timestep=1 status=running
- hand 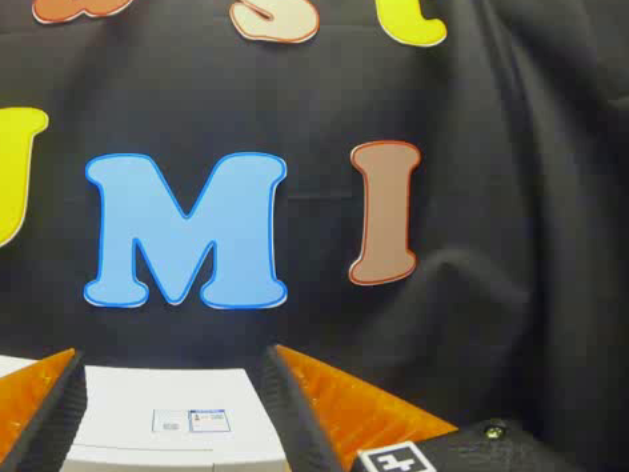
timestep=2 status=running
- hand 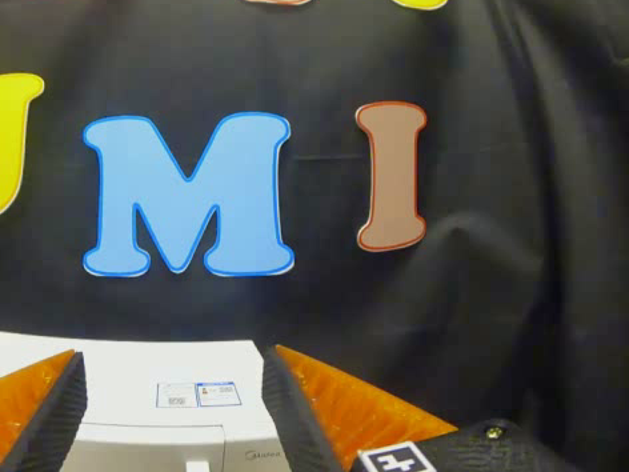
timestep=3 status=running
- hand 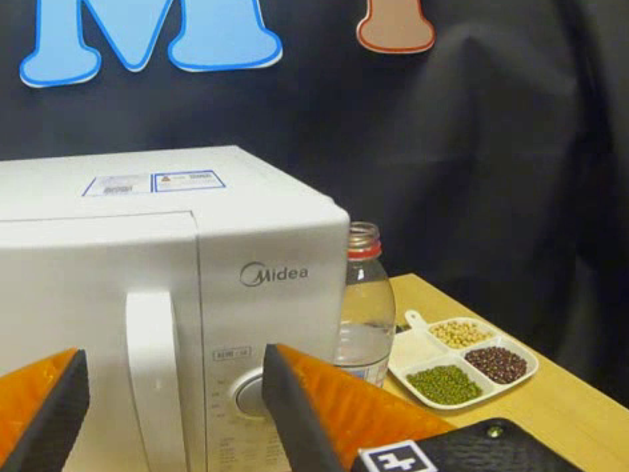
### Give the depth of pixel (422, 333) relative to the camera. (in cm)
48.1 cm.

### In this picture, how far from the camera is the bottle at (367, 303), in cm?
27.2 cm.

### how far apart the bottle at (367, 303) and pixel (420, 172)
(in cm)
41.7 cm.

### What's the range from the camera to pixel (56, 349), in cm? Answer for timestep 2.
49.0 cm.

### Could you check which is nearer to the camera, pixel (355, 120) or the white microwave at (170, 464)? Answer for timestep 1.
The white microwave at (170, 464).

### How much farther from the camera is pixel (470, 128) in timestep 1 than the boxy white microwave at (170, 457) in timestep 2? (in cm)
51.8 cm.

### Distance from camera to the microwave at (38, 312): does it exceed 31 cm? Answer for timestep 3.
No.

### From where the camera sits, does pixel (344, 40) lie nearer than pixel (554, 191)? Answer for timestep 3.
Yes.

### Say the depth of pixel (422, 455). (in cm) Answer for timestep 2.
8.8 cm.

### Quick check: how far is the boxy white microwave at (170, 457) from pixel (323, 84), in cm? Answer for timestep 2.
66.9 cm.

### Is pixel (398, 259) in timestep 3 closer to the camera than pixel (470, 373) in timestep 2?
Yes.

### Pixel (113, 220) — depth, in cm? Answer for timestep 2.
62.3 cm.

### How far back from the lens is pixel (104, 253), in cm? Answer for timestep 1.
64.9 cm.

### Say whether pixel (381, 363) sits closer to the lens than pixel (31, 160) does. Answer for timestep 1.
No.

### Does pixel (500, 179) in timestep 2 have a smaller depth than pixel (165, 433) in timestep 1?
No.

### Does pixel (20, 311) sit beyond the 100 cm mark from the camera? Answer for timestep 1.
No.

